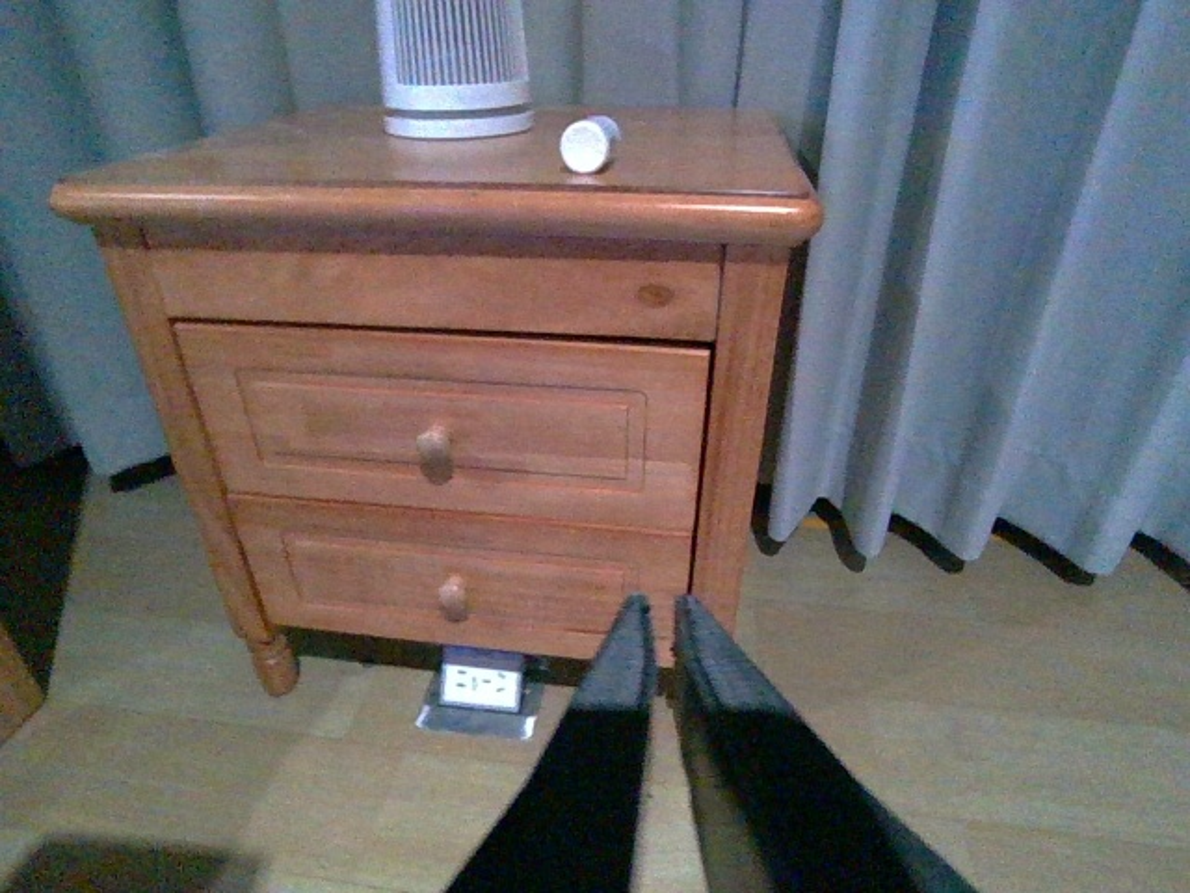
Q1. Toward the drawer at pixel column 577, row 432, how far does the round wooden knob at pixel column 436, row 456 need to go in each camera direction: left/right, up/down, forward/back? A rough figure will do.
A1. 10 cm right; 2 cm up; 2 cm back

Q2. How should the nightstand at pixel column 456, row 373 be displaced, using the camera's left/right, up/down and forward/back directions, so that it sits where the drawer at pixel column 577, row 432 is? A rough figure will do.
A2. 8 cm right; 4 cm down; 1 cm forward

